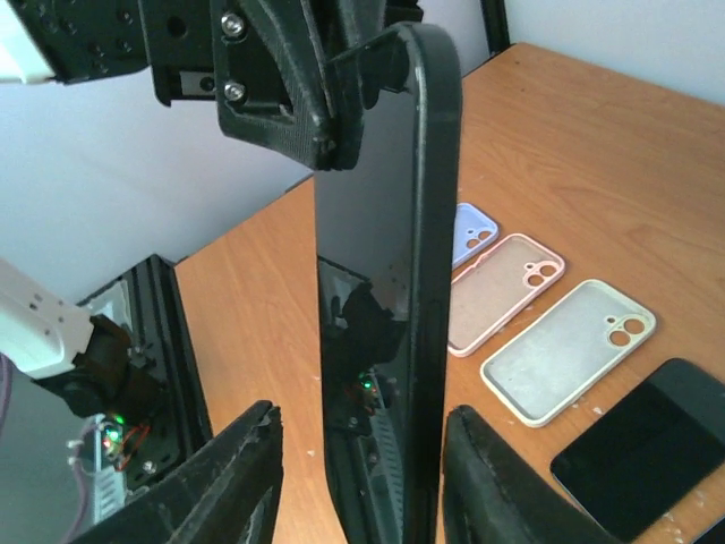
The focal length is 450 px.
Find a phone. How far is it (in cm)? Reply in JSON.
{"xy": [658, 442], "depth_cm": 33.5}
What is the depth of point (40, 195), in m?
0.649
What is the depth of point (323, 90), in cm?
10.8
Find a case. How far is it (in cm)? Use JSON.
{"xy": [542, 371], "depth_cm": 40.4}
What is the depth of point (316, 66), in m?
0.111
